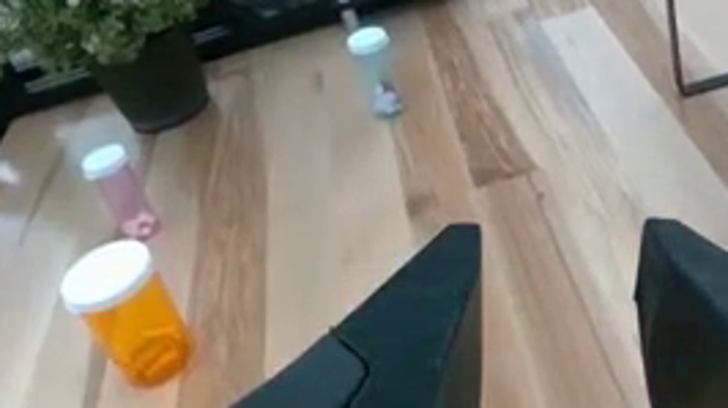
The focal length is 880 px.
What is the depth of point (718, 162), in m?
0.505
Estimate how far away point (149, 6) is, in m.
0.584
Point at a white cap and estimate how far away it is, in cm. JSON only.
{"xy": [105, 277], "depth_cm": 43.2}
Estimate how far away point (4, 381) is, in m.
0.486
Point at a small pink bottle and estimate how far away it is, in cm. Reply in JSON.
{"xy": [105, 168], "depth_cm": 53.7}
